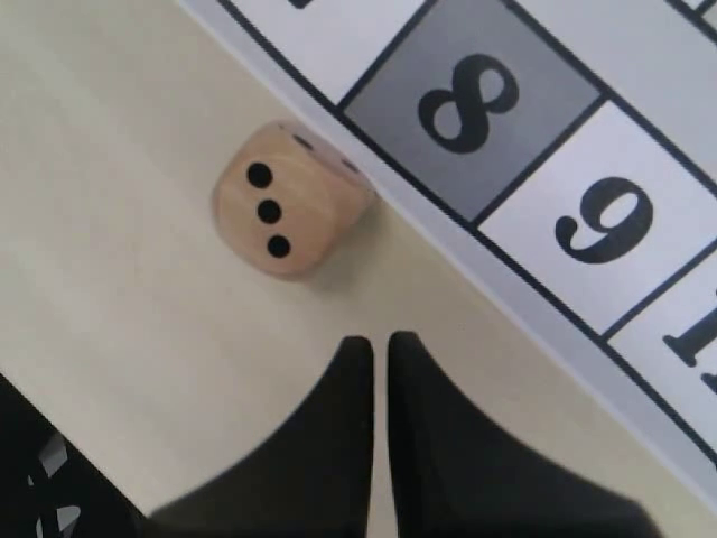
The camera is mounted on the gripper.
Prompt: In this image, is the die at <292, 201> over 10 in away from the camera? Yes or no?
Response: No

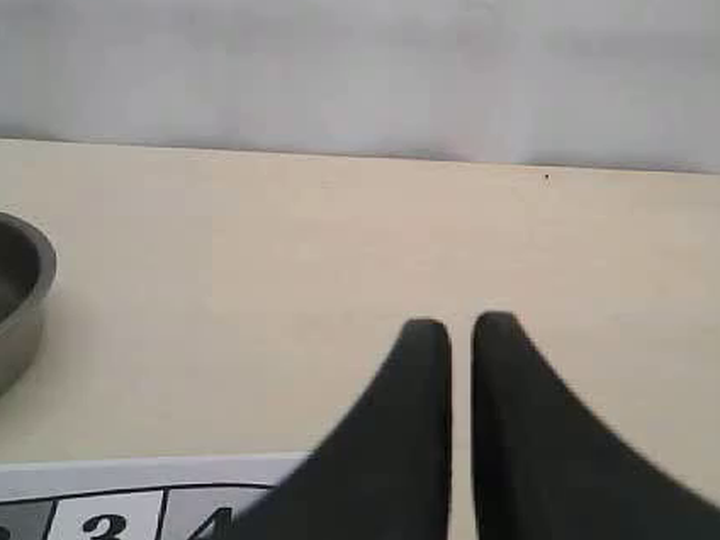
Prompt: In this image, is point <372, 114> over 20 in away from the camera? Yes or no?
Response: Yes

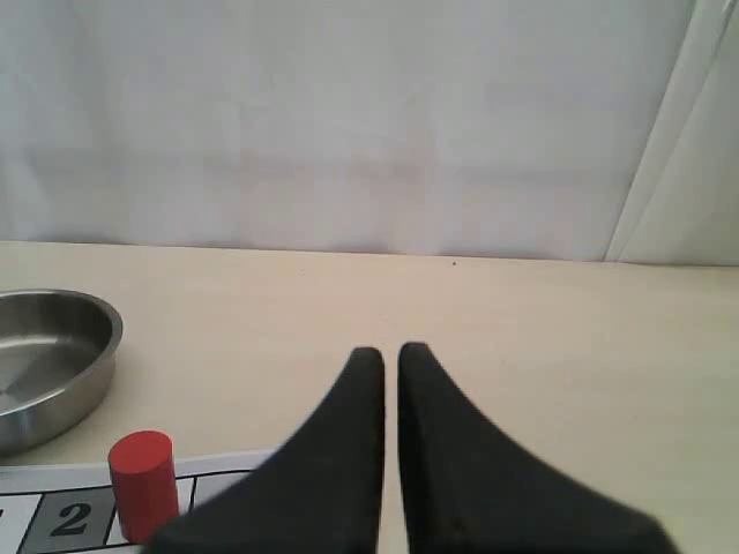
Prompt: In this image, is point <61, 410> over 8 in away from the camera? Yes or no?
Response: Yes

